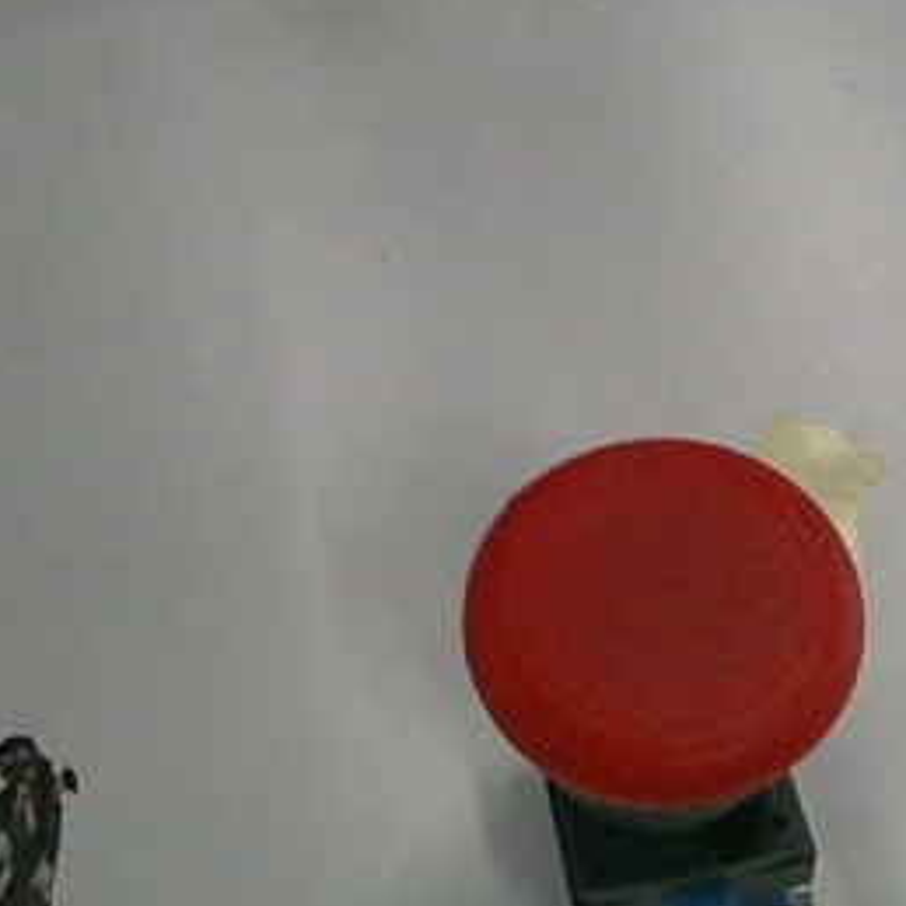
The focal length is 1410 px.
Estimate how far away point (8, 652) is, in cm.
22.0
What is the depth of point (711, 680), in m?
0.126
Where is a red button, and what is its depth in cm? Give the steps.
Pixel: (659, 606)
Edge pixels: (466, 624), (865, 624)
Apparent size = 865 − 466 = 399 px
True size ≈ 3.7 cm
Depth = focal length × true size ÷ apparent size = 1410 × 3.7 ÷ 399 = 13.1 cm
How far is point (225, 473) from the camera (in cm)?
23.5
